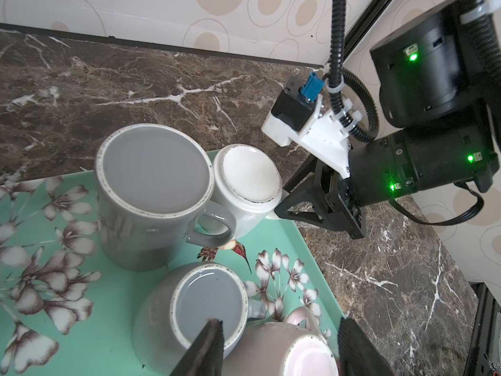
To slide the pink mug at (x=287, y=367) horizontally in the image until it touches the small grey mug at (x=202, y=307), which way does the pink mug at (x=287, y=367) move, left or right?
Left
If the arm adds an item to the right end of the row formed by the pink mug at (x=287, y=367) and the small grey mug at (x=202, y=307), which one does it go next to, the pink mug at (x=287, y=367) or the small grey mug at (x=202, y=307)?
The pink mug
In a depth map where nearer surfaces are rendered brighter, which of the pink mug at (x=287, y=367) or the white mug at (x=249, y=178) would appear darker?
The white mug
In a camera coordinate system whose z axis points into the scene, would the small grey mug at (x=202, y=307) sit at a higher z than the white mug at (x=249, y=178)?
No
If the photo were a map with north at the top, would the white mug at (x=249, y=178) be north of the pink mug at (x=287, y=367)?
Yes
